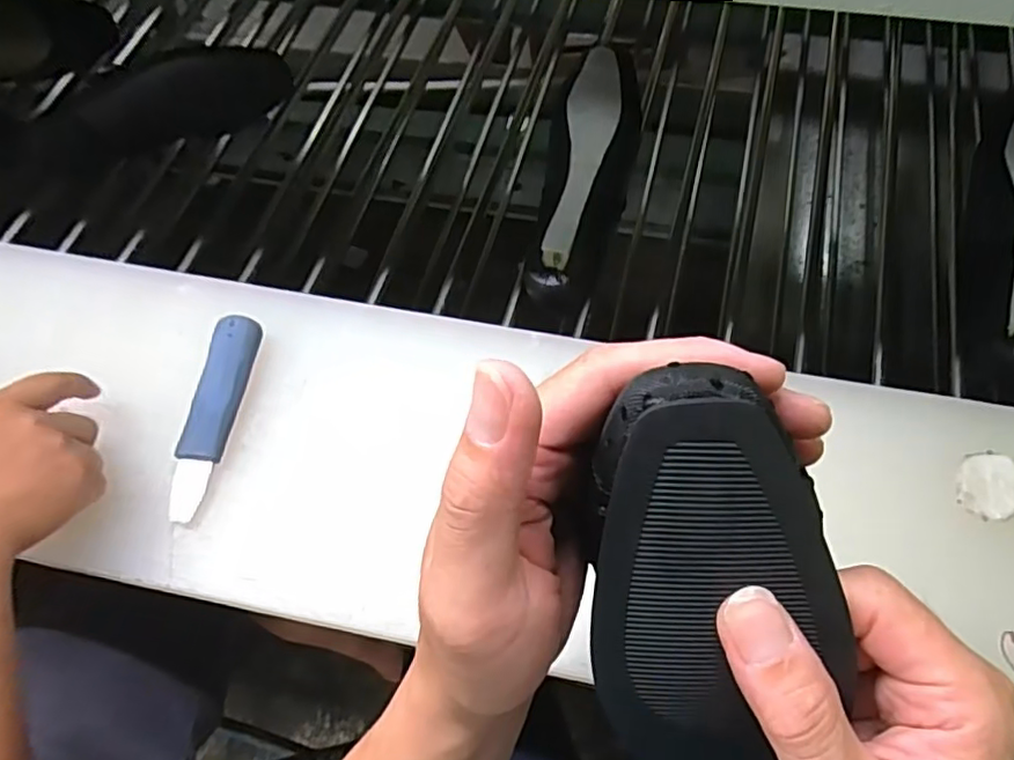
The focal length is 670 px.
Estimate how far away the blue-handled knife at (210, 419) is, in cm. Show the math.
Opposite edges: (244, 316), (175, 524)
Real size across the view ≈ 15.6 cm
Size in the image = sqrt((244 - 175)^2 + (524 - 316)^2) = 219 px
Depth = focal length * real size / size in the image = 670 * 15.6 / 219 = 47.7 cm
